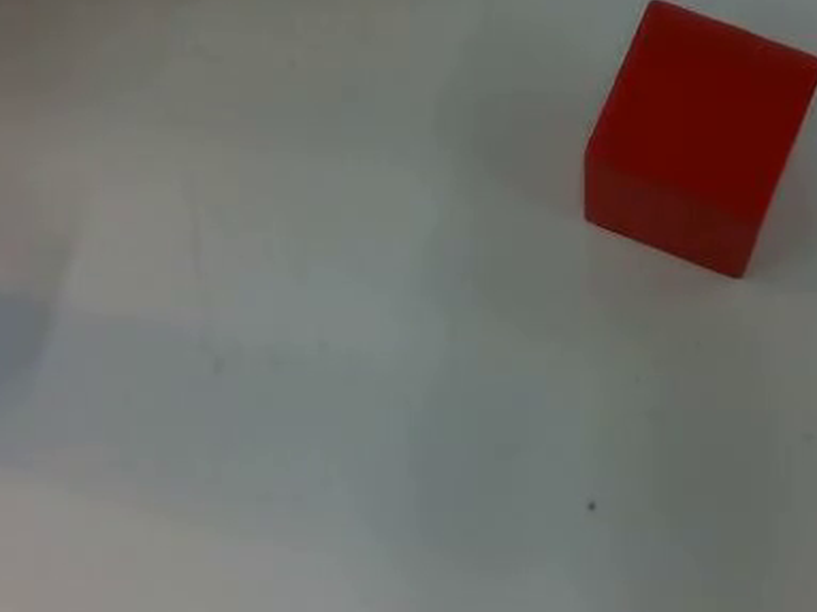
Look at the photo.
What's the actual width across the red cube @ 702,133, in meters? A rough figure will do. 0.05
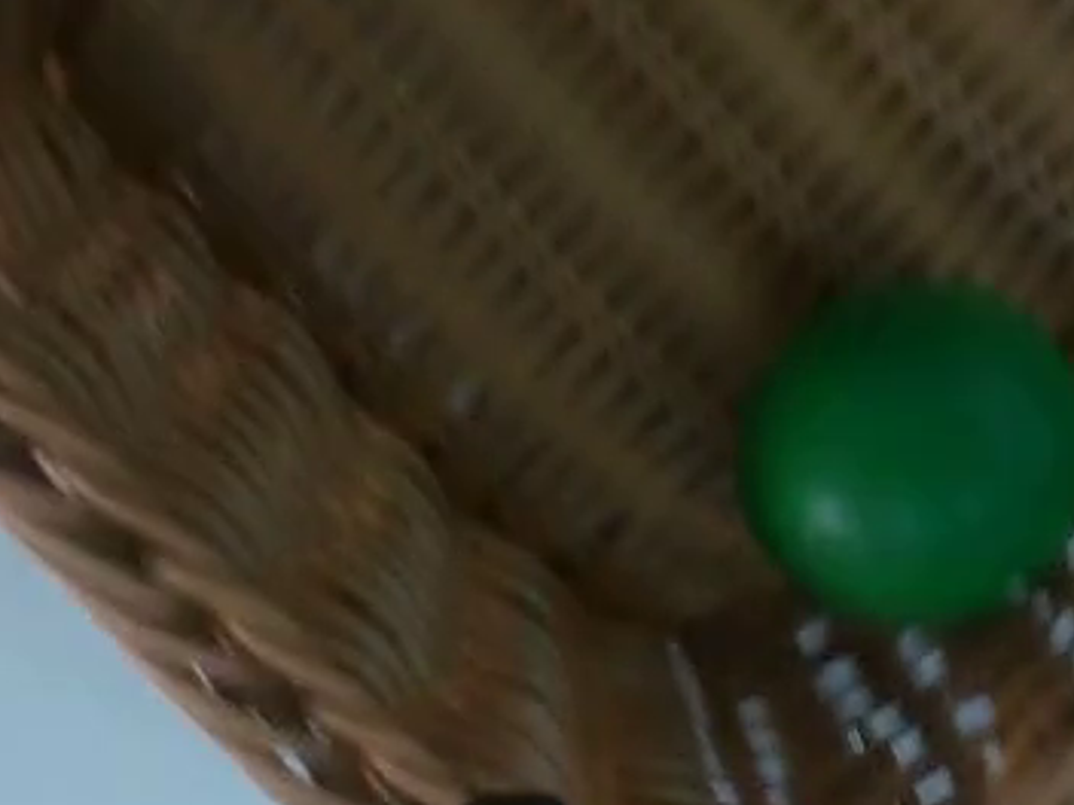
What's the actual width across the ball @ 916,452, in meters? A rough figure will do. 0.04
